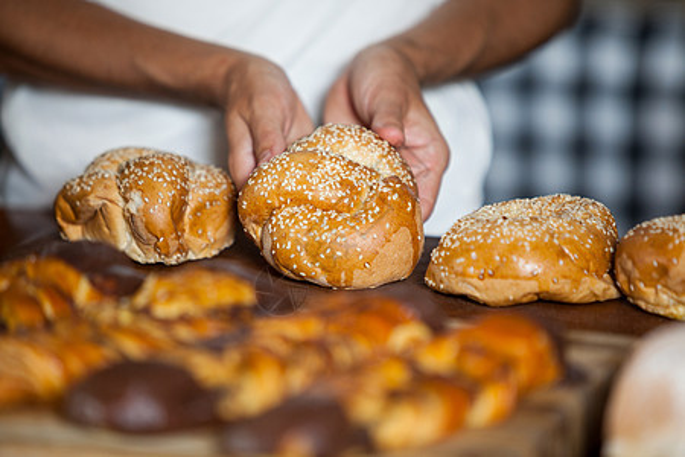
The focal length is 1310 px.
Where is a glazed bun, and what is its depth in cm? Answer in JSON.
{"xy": [528, 253], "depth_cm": 93.7}
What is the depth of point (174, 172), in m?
1.054
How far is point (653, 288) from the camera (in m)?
0.912
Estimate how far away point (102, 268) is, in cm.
83.4
